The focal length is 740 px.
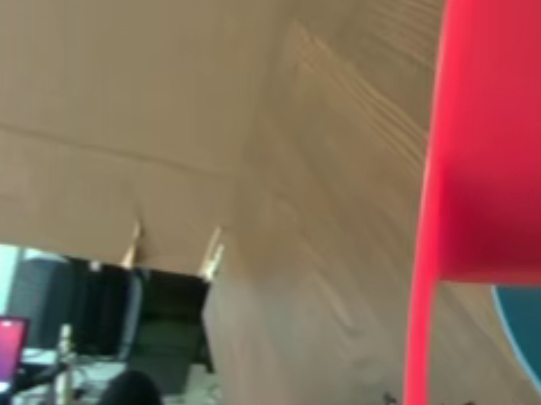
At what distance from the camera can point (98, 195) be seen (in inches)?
39.20

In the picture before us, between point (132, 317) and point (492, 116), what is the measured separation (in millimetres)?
3481

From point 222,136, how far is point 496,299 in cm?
79.1

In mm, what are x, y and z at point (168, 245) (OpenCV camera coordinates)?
(-129, 57, 1043)

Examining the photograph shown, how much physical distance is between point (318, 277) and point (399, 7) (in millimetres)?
244

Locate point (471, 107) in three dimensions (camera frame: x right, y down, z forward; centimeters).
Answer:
(2.5, -1.2, 8.9)

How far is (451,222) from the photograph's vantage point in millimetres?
93

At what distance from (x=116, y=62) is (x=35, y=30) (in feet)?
0.296

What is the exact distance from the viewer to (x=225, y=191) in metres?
1.022

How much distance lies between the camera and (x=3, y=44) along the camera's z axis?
891 millimetres

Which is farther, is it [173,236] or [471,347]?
[173,236]

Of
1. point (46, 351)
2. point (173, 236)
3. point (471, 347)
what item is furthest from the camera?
point (46, 351)

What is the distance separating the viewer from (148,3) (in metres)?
0.896

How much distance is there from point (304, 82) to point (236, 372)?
32.8cm

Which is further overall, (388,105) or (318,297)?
(318,297)

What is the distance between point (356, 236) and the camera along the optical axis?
1.951ft

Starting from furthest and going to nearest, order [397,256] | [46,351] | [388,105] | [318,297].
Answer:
[46,351]
[318,297]
[388,105]
[397,256]

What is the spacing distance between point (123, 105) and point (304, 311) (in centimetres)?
40.3

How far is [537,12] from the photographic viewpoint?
8.8 centimetres

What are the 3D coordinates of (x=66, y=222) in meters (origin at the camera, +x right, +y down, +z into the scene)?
(-0.248, 0.025, 1.005)

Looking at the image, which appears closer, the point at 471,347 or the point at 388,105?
the point at 471,347

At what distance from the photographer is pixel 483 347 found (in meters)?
0.395

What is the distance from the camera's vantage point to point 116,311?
3502mm
